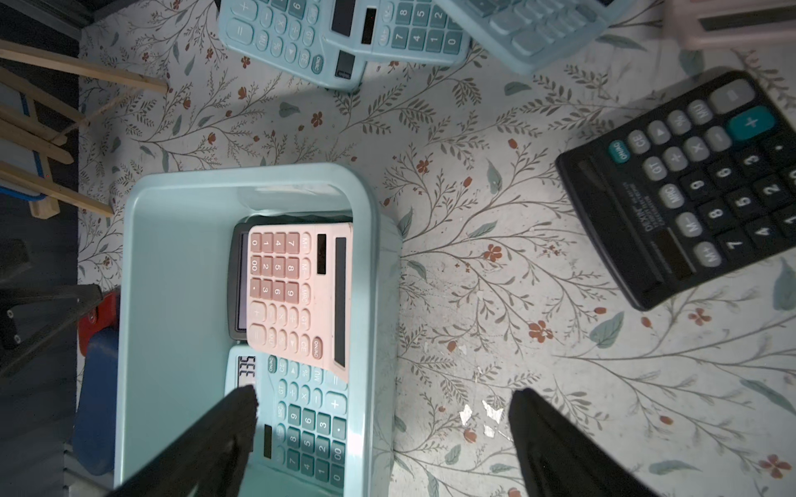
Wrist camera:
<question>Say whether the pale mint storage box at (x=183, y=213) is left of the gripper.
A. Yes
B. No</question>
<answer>A</answer>
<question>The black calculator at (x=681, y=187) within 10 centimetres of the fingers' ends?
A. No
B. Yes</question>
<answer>A</answer>
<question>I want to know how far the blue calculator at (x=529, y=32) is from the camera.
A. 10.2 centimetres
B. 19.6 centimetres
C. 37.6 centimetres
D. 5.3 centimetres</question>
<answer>B</answer>
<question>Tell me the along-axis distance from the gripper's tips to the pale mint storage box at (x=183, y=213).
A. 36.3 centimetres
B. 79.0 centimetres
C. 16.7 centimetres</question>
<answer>C</answer>
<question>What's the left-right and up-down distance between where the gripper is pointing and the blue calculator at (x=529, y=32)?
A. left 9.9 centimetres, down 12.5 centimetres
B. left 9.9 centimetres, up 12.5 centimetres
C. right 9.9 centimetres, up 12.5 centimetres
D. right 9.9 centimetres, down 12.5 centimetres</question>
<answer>C</answer>
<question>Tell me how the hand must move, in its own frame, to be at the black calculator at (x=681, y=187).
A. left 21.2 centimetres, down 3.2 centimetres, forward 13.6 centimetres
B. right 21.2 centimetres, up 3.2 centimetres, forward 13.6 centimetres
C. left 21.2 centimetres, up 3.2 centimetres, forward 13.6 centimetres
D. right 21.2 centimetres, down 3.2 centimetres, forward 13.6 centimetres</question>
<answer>B</answer>
